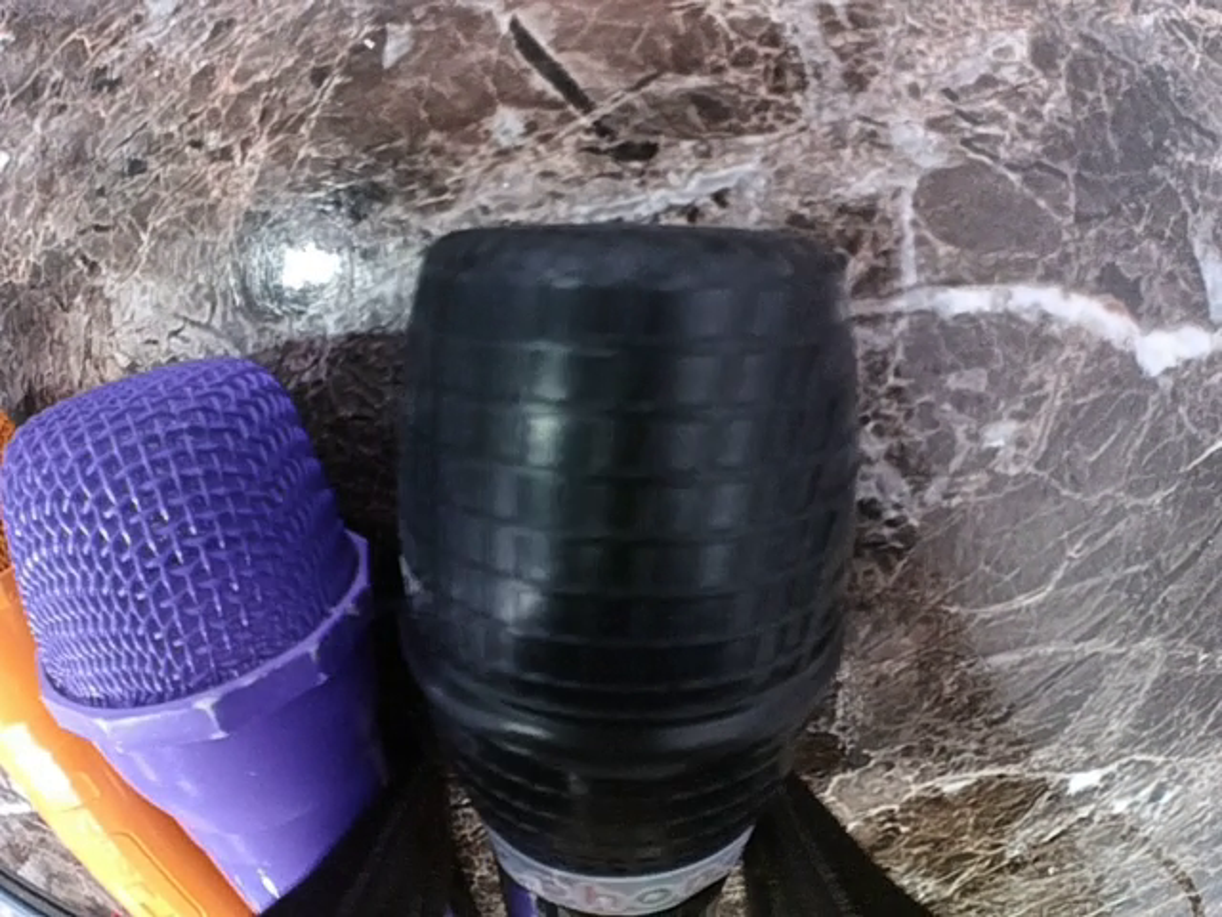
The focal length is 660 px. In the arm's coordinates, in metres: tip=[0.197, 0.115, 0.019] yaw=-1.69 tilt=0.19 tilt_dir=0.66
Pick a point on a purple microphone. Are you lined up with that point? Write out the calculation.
Purple microphone: pixel (182, 554)
Spot straight below the gripper: (604, 749)
Offset right in the image ≈ -0.037 m
Offset up in the image ≈ 0.053 m
Image right, in the arm's axes = (cos(yaw), sin(yaw)) = (cos(-1.69), sin(-1.69)) = (-0.119, -0.993)
Image up, in the arm's axes = (-sin(yaw), cos(yaw)) = (0.993, -0.119)
Move = offset right · image right + offset up · image up = -0.037 · (-0.119, -0.993) + 0.053 · (0.993, -0.119) = (0.057, 0.030) m
Target = tip + move = (0.197, 0.115) + (0.057, 0.030) = (0.254, 0.145) m
Distance to move = √(0.057² + 0.030²) = 0.064 m
Lined up (within 0.02 m)? 0.064 ≥ 0.02, so no
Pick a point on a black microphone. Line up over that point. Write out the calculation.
Black microphone: pixel (621, 554)
Spot straight below the gripper: (604, 749)
Offset right in the image ≈ 0.006 m
Offset up in the image ≈ 0.057 m
Image right, in the arm's axes = (cos(yaw), sin(yaw)) = (cos(-1.69), sin(-1.69)) = (-0.119, -0.993)
Image up, in the arm's axes = (-sin(yaw), cos(yaw)) = (0.993, -0.119)
Move = offset right · image right + offset up · image up = 0.006 · (-0.119, -0.993) + 0.057 · (0.993, -0.119) = (0.056, -0.013) m
Target = tip + move = (0.197, 0.115) + (0.056, -0.013) = (0.253, 0.102) m
Distance to move = √(0.056² + (-0.013)²) = 0.057 m
Lined up before the move (within 0.02 m)? 0.057 ≥ 0.02, so no
